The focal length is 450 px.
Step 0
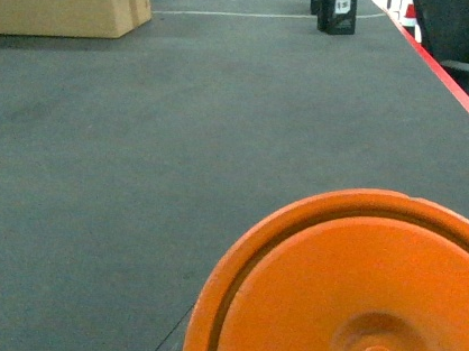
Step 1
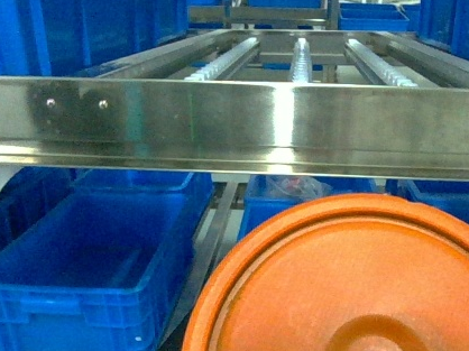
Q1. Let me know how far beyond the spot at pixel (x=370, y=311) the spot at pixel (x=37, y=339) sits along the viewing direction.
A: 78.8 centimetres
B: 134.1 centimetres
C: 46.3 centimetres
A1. A

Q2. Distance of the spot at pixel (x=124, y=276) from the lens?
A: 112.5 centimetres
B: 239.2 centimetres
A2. A

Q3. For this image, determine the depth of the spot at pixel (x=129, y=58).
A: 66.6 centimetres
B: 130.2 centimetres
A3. A

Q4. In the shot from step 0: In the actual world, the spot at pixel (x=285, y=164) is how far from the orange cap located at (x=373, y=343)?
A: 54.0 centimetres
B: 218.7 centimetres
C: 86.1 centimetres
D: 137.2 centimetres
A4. A

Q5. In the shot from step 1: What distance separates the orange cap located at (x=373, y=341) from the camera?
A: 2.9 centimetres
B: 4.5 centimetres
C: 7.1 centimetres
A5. C

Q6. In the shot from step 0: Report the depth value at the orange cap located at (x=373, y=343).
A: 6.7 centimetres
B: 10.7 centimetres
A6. A

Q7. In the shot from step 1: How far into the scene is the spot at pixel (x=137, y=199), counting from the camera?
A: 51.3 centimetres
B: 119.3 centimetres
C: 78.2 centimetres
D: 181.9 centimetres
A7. B

